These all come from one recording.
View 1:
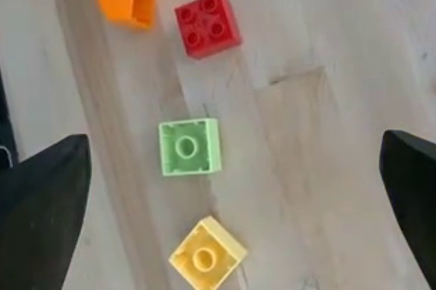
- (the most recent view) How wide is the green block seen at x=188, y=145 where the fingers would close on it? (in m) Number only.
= 0.036
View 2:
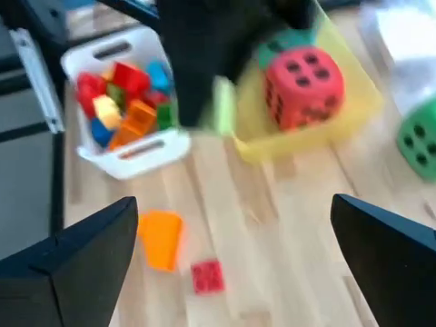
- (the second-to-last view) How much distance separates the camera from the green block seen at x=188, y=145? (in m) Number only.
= 0.273
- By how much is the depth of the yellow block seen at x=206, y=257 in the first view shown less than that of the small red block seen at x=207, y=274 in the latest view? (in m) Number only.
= 0.066
